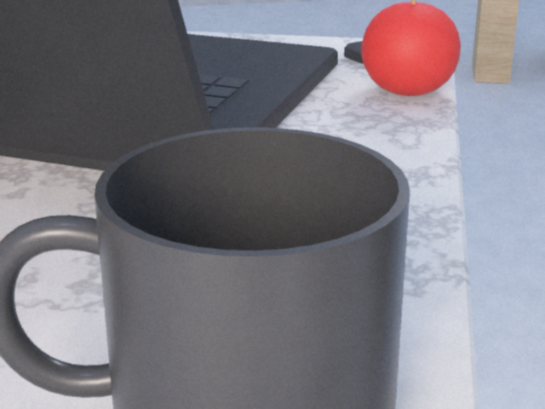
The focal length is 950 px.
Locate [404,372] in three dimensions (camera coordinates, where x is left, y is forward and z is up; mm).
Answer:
(-46, 333, -59)

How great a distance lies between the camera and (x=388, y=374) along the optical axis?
10.60 inches

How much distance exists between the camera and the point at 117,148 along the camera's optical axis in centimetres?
47.7

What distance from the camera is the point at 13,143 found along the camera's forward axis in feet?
1.646

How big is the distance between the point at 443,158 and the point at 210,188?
9.04 inches

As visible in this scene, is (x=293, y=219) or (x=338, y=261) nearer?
(x=338, y=261)

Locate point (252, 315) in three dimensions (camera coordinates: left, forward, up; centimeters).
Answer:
(0.5, 23.4, -2.7)

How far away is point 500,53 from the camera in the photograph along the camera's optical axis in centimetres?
295.5

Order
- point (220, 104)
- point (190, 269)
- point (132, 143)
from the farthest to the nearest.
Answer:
point (220, 104), point (132, 143), point (190, 269)

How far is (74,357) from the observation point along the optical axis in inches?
13.45

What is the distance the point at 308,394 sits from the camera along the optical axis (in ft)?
0.813

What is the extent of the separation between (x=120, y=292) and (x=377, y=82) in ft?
1.217

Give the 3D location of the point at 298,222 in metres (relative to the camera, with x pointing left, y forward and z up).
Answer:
(-0.009, 0.315, -0.006)

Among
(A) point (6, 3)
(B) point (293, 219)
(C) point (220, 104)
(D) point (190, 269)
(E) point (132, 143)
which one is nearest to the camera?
(D) point (190, 269)

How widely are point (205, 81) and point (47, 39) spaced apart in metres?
0.171

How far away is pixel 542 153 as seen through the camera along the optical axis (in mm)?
2471

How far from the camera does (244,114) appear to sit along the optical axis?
53.7 centimetres

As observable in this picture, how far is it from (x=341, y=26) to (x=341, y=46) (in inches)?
117.34

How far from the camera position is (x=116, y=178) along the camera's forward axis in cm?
27.6

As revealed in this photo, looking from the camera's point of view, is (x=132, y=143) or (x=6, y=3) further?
(x=132, y=143)

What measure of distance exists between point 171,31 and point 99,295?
11.4 cm

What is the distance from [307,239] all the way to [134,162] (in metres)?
0.066

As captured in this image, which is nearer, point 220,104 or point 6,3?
point 6,3
